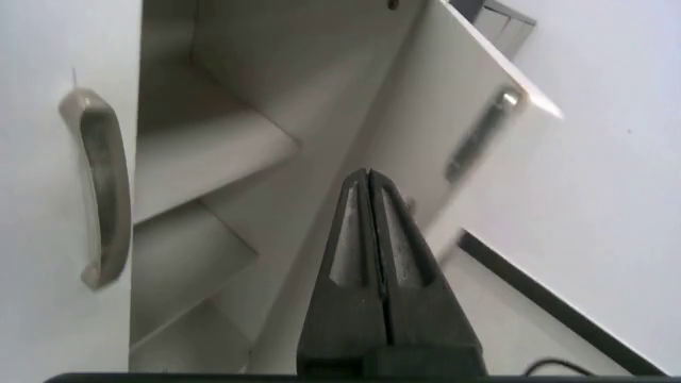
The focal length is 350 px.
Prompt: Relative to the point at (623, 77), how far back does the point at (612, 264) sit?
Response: 180 millimeters

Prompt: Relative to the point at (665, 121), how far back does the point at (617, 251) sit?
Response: 189 millimeters

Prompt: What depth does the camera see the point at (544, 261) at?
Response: 1003 millimeters

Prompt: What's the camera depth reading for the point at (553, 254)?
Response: 993 millimeters

